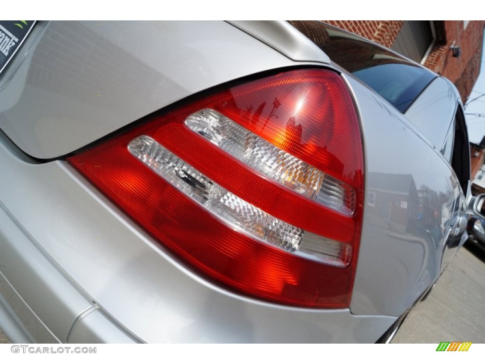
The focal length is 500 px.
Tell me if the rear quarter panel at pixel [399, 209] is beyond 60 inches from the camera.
nope
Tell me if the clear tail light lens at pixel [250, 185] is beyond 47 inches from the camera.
nope
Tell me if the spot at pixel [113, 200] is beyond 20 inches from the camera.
yep
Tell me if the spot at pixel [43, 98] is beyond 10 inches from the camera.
yep
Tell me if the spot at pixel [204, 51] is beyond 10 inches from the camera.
yep
